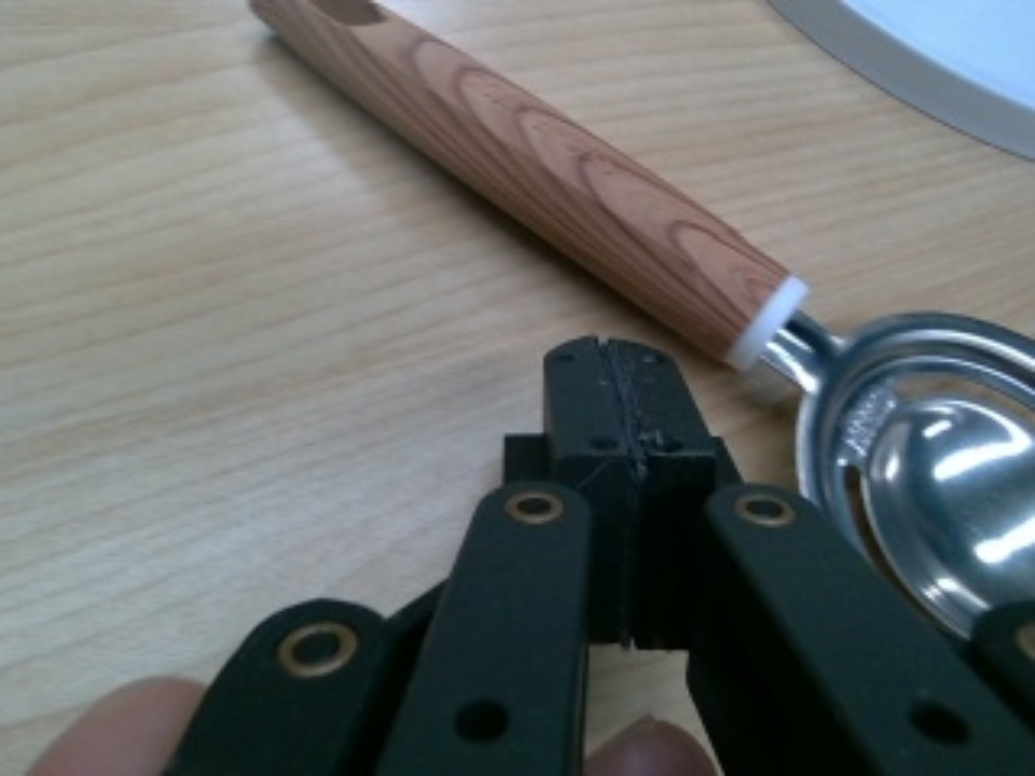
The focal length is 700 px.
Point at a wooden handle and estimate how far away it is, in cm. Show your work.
Position in the image: (583, 195)
Endpoints: (492, 202), (555, 112)
Size in the image = √((555 − 492)² + (202 − 112)²) = 110 px
Actual size ≈ 2.0 cm
Distance from the camera = focal length × actual size / size in the image = 700 × 2.0 / 110 = 12.7 cm
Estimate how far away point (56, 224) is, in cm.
11.6
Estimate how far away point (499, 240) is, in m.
0.134
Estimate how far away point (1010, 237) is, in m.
0.167
